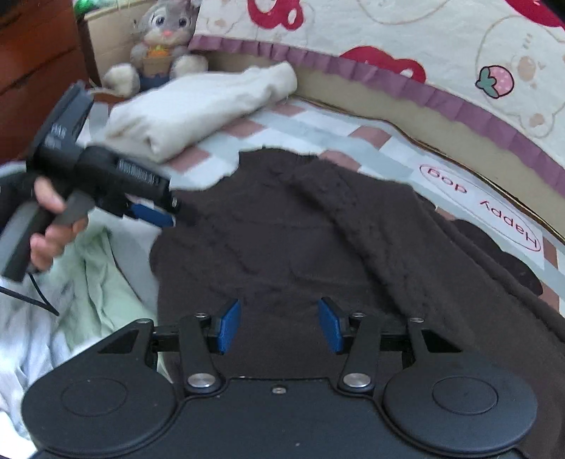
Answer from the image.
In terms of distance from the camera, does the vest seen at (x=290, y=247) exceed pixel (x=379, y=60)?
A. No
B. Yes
A. No
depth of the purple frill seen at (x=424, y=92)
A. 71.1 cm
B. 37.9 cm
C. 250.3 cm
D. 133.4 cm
B. 37.9 cm
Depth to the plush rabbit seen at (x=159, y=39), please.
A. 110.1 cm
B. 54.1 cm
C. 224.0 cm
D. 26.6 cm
B. 54.1 cm
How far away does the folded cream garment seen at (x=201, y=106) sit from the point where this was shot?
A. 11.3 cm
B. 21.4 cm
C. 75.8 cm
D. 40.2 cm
D. 40.2 cm
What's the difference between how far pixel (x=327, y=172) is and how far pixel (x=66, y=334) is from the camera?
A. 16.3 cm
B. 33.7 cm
A. 16.3 cm
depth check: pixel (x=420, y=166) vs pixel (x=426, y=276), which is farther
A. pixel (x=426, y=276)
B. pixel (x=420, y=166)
B. pixel (x=420, y=166)
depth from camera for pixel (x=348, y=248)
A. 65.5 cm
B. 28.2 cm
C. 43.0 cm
B. 28.2 cm
